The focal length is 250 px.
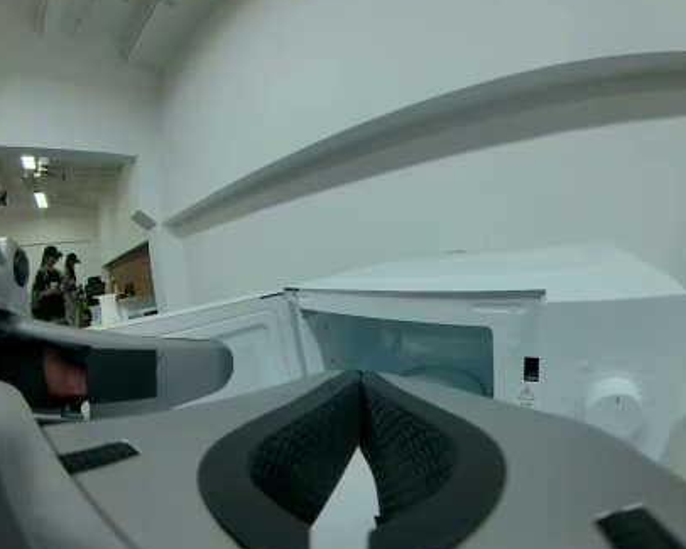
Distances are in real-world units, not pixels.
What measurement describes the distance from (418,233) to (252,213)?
99.8 cm

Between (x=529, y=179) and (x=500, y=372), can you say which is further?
(x=529, y=179)

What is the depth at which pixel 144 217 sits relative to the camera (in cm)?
200.1

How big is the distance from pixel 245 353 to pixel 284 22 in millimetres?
1471

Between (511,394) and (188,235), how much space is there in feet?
7.876

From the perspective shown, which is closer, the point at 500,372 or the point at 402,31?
the point at 500,372

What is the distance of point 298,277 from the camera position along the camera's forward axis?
4.292ft

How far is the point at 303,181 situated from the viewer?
3.869 ft

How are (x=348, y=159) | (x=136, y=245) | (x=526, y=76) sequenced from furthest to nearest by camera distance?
(x=136, y=245)
(x=348, y=159)
(x=526, y=76)

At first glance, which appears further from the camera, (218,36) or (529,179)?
(218,36)

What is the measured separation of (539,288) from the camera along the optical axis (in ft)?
0.502

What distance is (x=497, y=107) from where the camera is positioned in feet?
2.112

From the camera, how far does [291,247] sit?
1.301 metres

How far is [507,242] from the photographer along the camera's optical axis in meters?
0.729

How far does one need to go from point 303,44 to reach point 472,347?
131.5cm

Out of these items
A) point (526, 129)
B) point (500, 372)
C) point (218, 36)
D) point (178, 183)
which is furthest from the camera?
point (178, 183)

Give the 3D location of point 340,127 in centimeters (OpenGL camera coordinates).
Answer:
(-1.8, 53.9, -84.8)

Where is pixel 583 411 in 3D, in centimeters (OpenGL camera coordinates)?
(16.2, -10.1, -12.3)

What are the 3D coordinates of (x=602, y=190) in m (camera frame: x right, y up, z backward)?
(0.782, 0.238, -0.520)

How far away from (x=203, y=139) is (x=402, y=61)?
1365mm

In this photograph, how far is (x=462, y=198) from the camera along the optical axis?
78.7cm

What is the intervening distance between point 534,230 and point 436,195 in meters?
0.355

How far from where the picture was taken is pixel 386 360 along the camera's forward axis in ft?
1.756
